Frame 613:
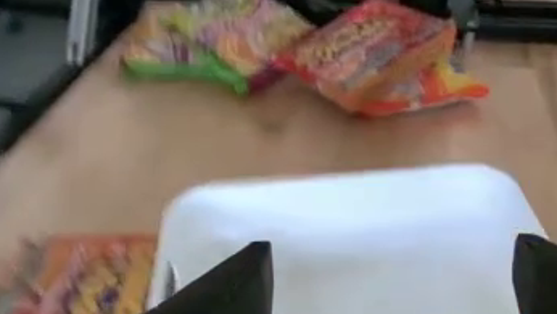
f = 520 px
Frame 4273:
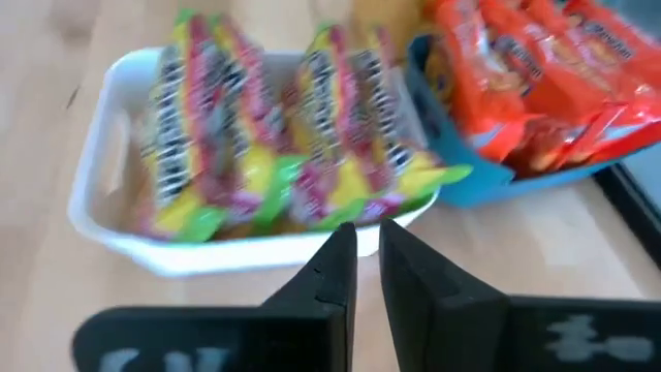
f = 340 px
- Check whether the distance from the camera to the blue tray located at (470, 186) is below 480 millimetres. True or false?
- True
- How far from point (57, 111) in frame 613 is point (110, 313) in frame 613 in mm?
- 279 millimetres
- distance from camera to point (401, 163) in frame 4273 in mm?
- 172 millimetres
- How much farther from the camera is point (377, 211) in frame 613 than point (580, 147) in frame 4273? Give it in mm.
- 68 millimetres
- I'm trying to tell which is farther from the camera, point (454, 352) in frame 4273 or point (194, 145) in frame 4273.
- Point (194, 145) in frame 4273
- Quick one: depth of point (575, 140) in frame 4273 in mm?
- 234 millimetres
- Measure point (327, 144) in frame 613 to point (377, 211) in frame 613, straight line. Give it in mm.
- 151 millimetres
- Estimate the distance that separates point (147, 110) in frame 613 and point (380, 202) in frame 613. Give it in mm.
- 286 millimetres
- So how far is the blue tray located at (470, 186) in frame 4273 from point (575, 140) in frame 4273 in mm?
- 78 millimetres
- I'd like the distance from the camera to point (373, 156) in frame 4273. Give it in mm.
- 178 millimetres
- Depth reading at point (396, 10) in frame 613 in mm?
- 495 millimetres
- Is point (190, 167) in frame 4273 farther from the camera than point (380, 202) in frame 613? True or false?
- False
